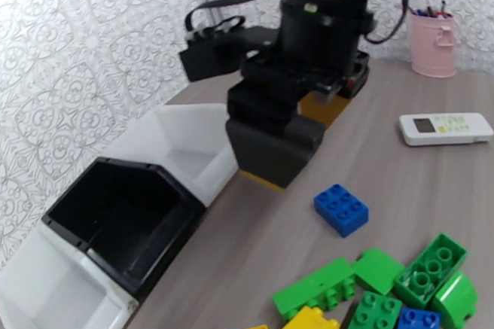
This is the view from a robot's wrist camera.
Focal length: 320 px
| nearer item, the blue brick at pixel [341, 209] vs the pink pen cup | the blue brick |
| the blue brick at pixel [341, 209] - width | 5 centimetres |
